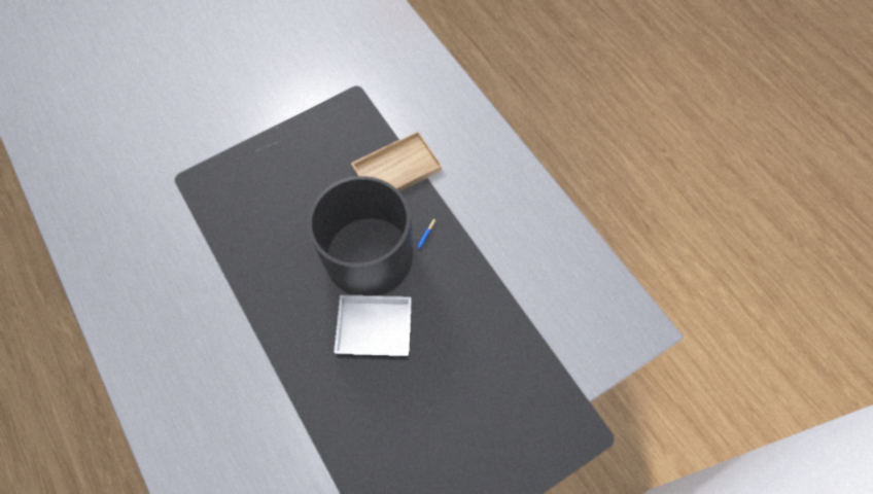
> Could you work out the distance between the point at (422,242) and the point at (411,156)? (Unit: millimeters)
153
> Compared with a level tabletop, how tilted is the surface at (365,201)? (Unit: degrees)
89
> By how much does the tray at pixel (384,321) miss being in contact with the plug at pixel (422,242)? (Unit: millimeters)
85
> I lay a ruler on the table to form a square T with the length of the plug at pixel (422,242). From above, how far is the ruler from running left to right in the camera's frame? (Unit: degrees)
30
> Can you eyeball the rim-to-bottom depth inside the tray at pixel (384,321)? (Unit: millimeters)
23
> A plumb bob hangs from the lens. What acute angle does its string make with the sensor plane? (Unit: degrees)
65
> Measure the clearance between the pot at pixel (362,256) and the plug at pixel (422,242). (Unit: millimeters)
7
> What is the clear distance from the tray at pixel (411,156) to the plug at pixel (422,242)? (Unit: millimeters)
71
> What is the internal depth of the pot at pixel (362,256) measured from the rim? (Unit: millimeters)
111
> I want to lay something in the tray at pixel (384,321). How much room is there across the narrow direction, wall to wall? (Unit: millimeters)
77
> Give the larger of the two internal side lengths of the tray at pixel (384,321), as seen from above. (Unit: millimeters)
93
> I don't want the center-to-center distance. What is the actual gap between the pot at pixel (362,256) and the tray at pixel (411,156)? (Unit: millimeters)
23
